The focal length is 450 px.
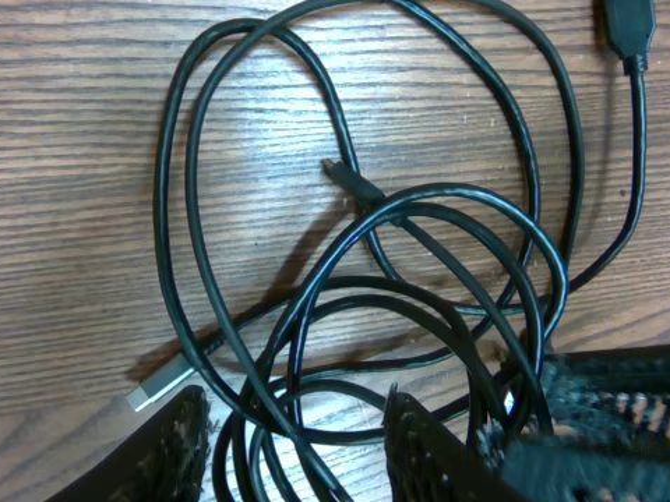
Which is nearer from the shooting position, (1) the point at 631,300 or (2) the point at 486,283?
(2) the point at 486,283

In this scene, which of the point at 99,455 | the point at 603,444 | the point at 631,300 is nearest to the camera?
the point at 603,444

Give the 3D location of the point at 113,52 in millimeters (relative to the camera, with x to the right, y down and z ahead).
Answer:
(-79, -71, 155)

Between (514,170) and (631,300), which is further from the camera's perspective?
(631,300)

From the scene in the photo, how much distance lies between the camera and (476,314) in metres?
0.21

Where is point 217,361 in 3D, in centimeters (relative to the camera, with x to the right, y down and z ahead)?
(-5.0, 4.7, 18.9)

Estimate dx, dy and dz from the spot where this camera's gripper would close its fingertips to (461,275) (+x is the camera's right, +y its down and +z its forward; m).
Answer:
(0.054, -0.025, 0.077)

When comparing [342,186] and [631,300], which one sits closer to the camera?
[342,186]

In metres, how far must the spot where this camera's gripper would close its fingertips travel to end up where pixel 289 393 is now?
0.09

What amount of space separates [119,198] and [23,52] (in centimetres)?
5.8

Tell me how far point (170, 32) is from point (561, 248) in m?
0.19

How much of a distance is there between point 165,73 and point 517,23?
0.14 meters

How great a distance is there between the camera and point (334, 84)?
0.18m

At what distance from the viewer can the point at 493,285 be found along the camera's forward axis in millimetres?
215

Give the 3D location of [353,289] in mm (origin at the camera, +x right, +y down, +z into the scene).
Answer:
(8, 17, 198)

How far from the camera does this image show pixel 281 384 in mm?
192

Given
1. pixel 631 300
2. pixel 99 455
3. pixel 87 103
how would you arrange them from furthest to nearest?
pixel 631 300 → pixel 99 455 → pixel 87 103

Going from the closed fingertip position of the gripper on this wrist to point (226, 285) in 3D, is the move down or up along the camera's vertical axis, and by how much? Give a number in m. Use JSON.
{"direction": "up", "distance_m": 0.020}

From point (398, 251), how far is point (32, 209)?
0.14 metres

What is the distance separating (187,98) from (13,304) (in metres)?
0.10

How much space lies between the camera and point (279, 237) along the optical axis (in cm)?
18.5

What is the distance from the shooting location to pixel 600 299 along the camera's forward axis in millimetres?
233

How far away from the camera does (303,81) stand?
0.17 metres

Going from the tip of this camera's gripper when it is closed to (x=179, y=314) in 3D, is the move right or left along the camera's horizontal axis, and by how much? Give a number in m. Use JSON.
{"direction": "left", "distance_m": 0.051}

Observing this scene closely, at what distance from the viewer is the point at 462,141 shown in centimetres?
19.6

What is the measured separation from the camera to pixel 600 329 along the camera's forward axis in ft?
0.78

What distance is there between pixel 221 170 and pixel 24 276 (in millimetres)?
84
